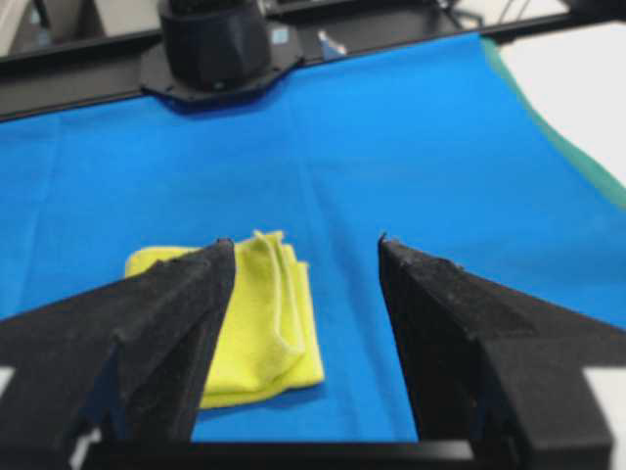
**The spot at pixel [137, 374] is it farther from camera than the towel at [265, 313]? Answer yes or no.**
No

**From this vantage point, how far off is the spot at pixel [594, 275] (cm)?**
Approximately 48.7 cm

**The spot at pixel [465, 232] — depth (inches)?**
Approximately 21.3 in

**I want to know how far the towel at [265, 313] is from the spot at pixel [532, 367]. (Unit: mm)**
Approximately 383 mm

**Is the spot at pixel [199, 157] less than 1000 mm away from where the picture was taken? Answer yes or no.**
Yes

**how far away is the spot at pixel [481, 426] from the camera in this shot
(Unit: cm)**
Approximately 9.3 cm

